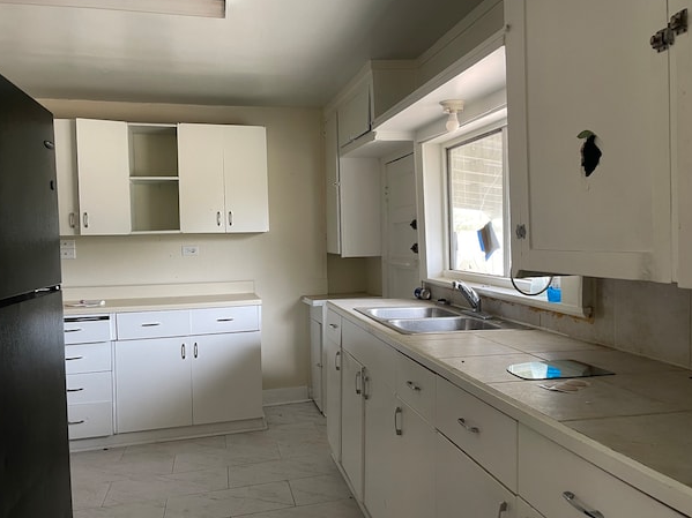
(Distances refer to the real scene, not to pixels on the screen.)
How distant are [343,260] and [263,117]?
134 cm

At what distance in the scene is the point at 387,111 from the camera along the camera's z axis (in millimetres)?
2839

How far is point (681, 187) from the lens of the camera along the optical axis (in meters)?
0.99

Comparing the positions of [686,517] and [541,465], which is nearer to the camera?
[686,517]

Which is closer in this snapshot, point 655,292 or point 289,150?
point 655,292

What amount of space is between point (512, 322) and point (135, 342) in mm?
2466

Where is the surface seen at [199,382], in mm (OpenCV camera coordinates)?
(-1000, 844, 3575)

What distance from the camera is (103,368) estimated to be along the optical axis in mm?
3413

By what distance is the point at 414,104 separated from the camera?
2.35m

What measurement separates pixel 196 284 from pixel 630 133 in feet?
11.5

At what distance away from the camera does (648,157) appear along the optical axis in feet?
3.52

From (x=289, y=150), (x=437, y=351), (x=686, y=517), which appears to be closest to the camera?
(x=686, y=517)

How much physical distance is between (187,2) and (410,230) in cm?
182

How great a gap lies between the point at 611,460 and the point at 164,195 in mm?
3759

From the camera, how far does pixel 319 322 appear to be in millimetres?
3953

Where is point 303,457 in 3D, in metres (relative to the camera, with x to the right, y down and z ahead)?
(-0.26, 1.22, 3.22)

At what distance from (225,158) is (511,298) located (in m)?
2.47

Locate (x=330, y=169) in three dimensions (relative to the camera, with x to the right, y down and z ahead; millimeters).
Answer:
(-115, -697, 4038)

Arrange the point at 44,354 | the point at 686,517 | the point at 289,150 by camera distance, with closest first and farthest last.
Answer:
the point at 686,517 < the point at 44,354 < the point at 289,150

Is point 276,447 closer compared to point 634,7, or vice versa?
point 634,7

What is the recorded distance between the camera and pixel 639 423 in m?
1.00

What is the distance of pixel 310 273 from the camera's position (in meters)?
4.36

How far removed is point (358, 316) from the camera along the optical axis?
8.12 ft
